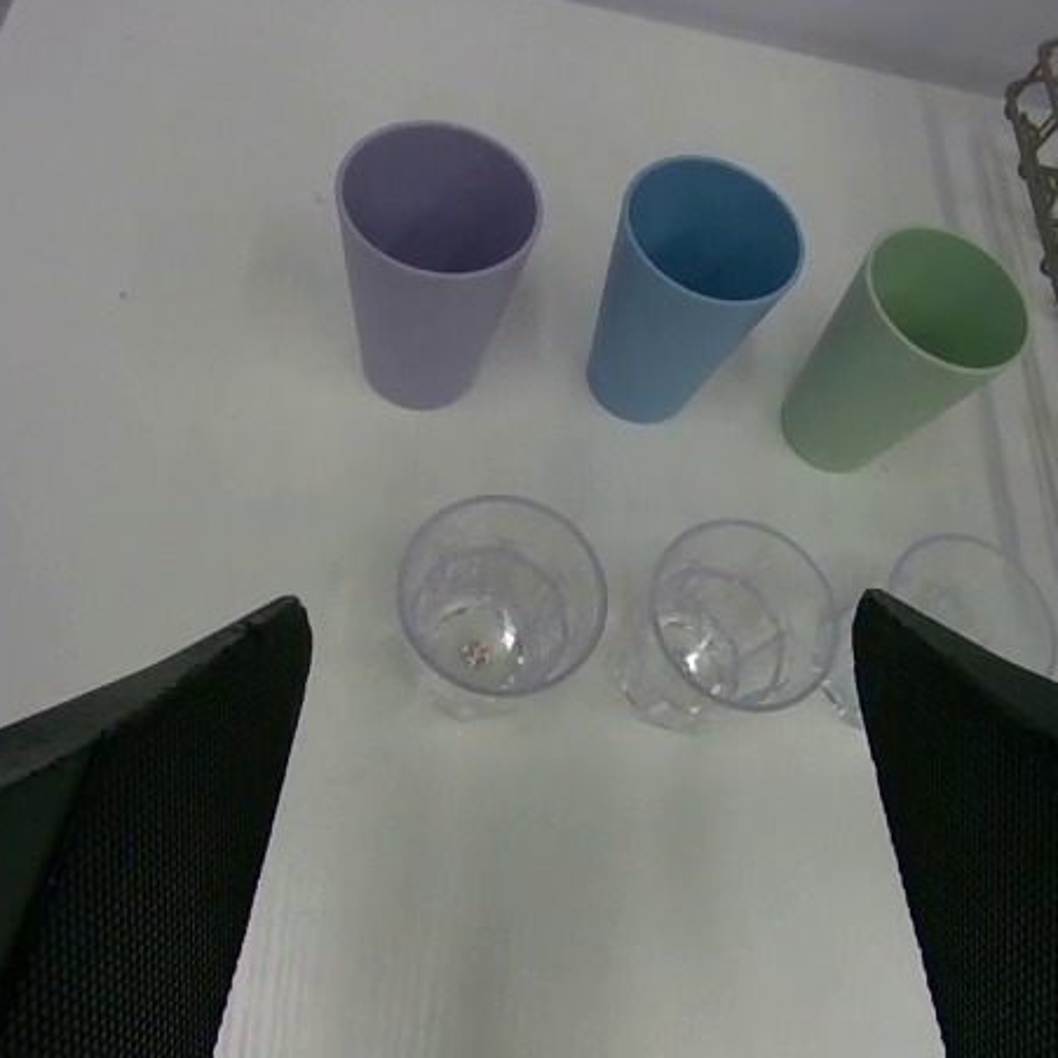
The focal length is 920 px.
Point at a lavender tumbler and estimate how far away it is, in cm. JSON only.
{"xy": [437, 202], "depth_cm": 43.5}
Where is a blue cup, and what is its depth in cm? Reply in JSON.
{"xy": [707, 249], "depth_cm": 47.0}
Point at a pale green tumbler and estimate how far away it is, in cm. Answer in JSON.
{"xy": [927, 324], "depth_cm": 48.7}
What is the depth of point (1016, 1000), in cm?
9.2
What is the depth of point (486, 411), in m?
0.495
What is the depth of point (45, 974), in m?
0.077
